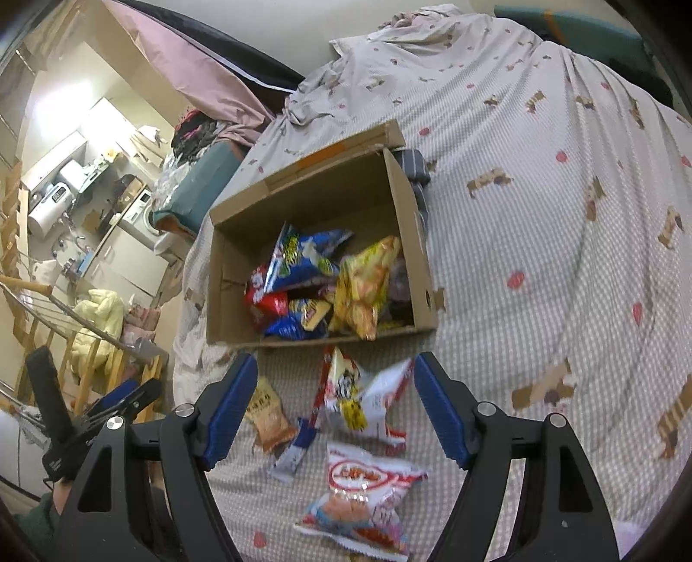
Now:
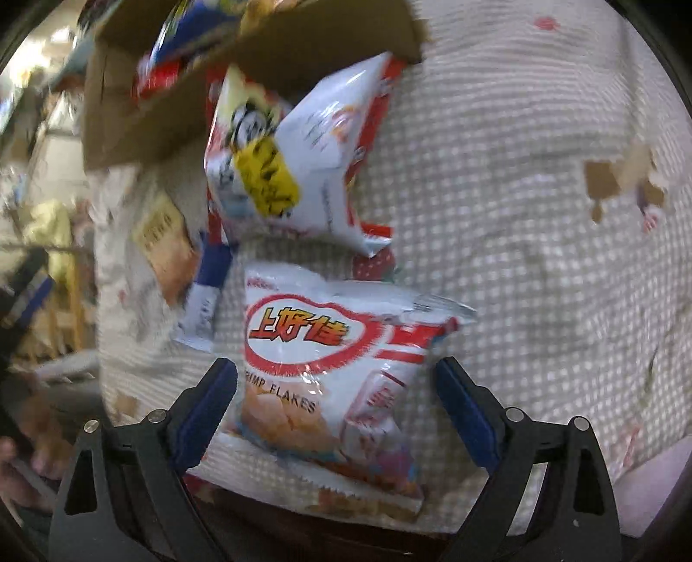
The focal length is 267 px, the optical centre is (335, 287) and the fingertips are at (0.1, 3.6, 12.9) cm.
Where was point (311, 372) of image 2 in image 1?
[363, 490]
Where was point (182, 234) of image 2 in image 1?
[280, 411]
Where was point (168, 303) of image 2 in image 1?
[264, 449]
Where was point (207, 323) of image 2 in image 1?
[293, 467]
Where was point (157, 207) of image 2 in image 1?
[259, 386]
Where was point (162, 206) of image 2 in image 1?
[264, 387]
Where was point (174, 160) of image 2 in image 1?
[274, 357]
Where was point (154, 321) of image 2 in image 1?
[242, 456]
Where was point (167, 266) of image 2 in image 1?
[269, 429]
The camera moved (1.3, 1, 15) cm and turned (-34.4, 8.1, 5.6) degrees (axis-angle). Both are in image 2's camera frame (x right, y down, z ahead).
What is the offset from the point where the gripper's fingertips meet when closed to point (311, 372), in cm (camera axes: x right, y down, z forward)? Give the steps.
Same point in image 1: (363, 490)
Lens distortion: too large to triangulate
Depth: about 8.5 cm
Right of the camera = (x - centre x) * depth / focal length = (311 - 335) * 8.5 / 267 = -0.8 cm
Down from the camera = (y - centre y) * depth / focal length = (372 - 287) * 8.5 / 267 = 2.7 cm
Offset = (right, down, depth) - fingertips = (-0.8, 2.7, 8.5) - (0.1, 3.6, 12.9) = (-0.9, -0.9, -4.4) cm
If I closed now, would that point be between the fingertips? no
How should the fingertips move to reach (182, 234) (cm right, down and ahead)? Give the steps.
Same point in image 1: (280, 411)
Lens distortion: too large to triangulate
Depth: about 18.5 cm
Right of the camera: about -12.1 cm
Down from the camera: about -4.3 cm
Offset = (right, down, depth) - fingertips = (-12.1, -4.3, 18.5) - (0.1, 3.6, 12.9) = (-12.2, -7.9, 5.6) cm
If I closed now, would that point be between the fingertips? no
